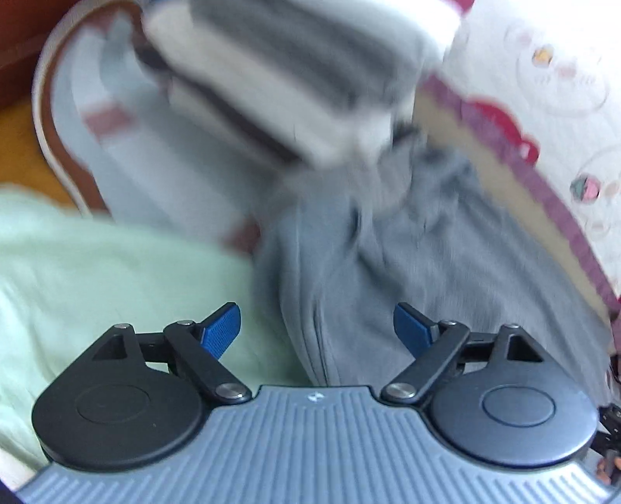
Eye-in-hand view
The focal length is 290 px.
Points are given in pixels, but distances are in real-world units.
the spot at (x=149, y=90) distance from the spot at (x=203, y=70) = 12.9 centimeters
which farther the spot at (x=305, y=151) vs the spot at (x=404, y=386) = the spot at (x=305, y=151)
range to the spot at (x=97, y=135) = 24.1 centimeters
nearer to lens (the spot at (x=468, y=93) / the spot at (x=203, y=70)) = the spot at (x=203, y=70)
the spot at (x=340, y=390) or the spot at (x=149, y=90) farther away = the spot at (x=149, y=90)
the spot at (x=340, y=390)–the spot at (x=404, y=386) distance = 1.6 centimeters
